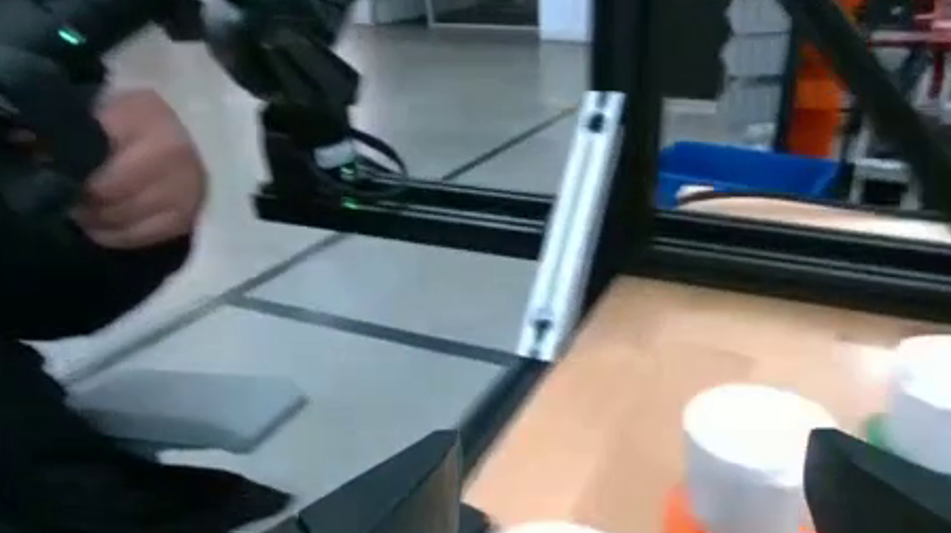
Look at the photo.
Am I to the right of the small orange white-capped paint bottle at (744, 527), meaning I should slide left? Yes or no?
No.
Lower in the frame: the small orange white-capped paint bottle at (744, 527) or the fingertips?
The small orange white-capped paint bottle at (744, 527).
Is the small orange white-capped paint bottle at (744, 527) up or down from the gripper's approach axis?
Down.
